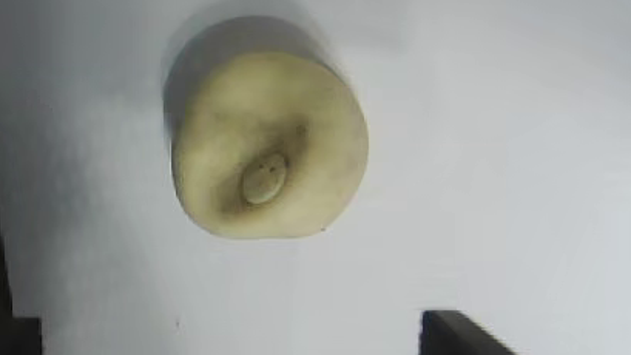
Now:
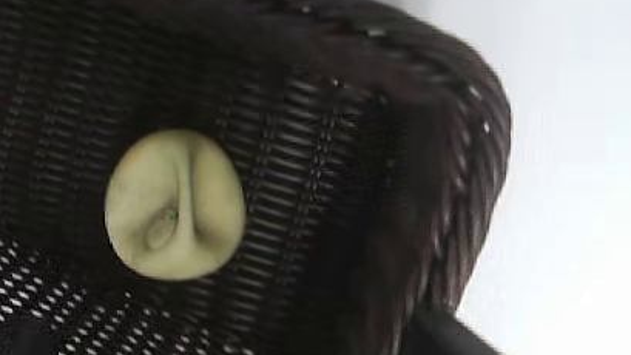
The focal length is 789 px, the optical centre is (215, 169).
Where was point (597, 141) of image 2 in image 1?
[144, 51]
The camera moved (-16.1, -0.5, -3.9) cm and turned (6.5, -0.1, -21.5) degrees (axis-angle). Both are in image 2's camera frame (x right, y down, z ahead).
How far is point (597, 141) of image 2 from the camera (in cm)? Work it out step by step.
Same point in image 1: (144, 51)
Lens distortion: small
Without the rotation = (144, 51) rotated by (-6.5, 0.1, 21.5) degrees = (177, 122)
Disparity in x = 177 − 597 = -420 px
Pixels from centre = 177 − 215 = -38 px
Depth = (focal length × move right − pixels from centre × move ahead) / disparity = (789 × (-16.1) − (-38) × (-3.9)) / (-420) = (-12702.9 − 148.2) / (-420) = -12851.1 / (-420) = 30.6 cm
